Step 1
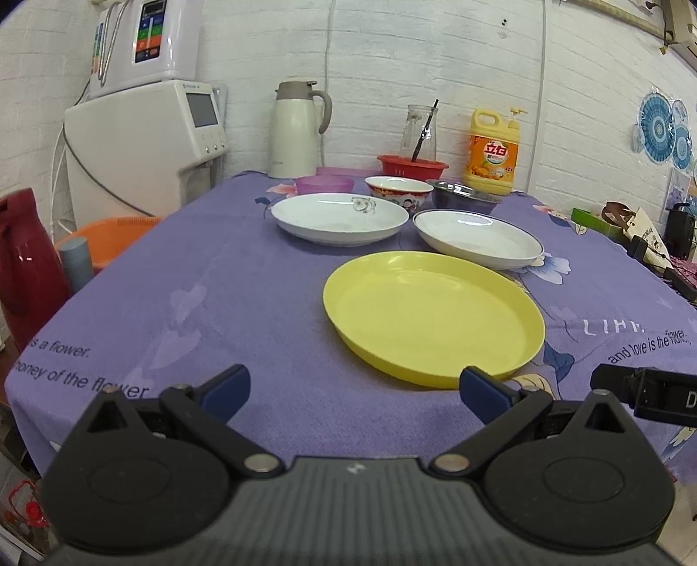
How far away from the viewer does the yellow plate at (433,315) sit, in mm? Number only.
267
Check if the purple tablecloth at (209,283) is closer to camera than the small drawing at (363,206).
yes
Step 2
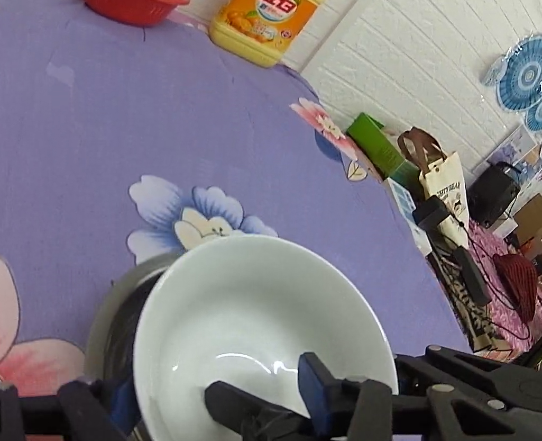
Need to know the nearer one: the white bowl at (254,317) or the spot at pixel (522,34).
white bowl at (254,317)
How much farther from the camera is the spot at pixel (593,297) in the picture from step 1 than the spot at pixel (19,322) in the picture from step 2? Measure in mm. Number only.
160
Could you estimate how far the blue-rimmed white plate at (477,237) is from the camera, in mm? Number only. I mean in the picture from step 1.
439
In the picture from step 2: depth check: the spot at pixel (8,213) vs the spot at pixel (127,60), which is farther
spot at pixel (127,60)
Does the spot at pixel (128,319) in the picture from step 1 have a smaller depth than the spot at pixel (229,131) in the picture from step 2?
yes
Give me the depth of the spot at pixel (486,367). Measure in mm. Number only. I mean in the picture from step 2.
155
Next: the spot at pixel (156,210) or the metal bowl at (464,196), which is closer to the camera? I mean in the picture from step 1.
metal bowl at (464,196)
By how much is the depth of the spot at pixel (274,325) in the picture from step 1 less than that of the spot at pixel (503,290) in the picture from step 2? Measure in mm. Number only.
767
